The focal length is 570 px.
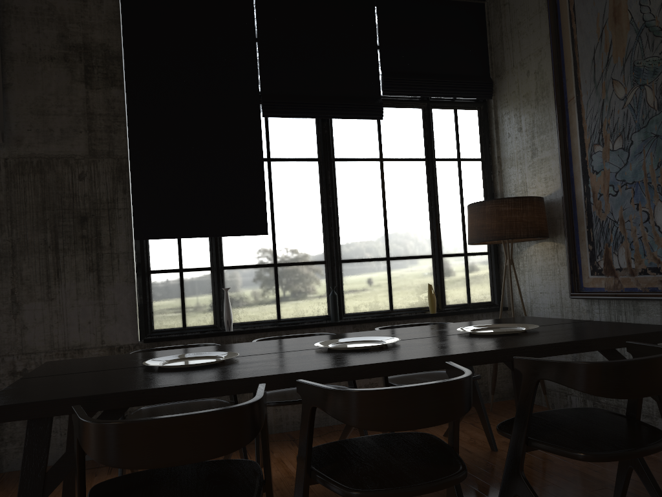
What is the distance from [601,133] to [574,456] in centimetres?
319

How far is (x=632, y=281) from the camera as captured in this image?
179 inches

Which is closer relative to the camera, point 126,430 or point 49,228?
point 126,430

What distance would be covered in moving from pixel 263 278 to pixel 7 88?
9.00 feet

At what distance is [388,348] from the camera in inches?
129

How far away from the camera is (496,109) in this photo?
6.28 metres

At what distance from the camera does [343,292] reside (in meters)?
5.79

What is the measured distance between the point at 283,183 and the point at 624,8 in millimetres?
3234

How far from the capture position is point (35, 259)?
16.0ft

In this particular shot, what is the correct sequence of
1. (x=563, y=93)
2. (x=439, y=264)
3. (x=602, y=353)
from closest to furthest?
(x=602, y=353) → (x=563, y=93) → (x=439, y=264)

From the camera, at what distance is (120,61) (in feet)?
16.9

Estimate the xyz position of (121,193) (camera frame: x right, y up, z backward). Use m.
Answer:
(-1.87, 0.65, -5.11)

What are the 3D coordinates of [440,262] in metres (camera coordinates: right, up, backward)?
(1.16, 0.05, -6.08)

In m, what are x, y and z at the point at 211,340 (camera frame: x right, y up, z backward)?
(-1.11, -0.67, -5.29)

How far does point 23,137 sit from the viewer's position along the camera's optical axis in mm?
4902

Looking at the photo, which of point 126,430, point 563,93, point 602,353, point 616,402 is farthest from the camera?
point 563,93

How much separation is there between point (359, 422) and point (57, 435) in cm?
373

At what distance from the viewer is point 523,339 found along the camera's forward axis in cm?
329

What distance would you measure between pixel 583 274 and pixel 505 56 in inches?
99.6

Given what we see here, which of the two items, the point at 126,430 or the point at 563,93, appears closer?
the point at 126,430

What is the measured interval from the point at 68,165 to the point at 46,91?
665 millimetres

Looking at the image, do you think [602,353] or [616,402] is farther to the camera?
[616,402]

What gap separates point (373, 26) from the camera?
19.4ft
